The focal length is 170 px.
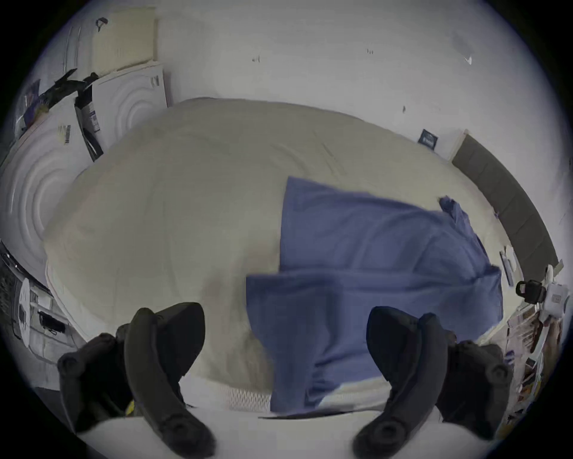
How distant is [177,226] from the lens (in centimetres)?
22.1

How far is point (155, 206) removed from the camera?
23.6 cm

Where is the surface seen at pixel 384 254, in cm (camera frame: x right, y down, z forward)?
(15.4, 3.8, 23.6)

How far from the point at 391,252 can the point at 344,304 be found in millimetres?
125

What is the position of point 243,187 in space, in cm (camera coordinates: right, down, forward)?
(-7.5, -7.3, 28.0)

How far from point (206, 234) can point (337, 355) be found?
22.9cm

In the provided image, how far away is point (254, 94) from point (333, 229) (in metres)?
1.04

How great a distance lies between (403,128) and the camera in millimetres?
849

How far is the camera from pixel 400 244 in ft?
0.82

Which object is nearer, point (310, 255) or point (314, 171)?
point (310, 255)

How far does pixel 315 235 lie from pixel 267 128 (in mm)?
394

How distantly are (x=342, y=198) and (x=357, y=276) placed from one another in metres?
0.15

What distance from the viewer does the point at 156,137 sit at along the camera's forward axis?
0.39 metres

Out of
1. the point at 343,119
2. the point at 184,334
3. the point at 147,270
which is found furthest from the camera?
the point at 343,119

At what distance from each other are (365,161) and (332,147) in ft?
0.32

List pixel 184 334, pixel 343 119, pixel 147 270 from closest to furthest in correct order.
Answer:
pixel 184 334, pixel 147 270, pixel 343 119

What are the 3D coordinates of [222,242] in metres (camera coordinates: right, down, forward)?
(-0.087, 0.016, 0.217)

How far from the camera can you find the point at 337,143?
461 millimetres

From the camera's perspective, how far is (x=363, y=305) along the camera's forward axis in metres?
0.19

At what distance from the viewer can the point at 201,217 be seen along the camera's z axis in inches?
9.24

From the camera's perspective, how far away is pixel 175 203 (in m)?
0.24

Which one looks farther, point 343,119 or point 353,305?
point 343,119

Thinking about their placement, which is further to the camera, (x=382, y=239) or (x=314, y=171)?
(x=314, y=171)
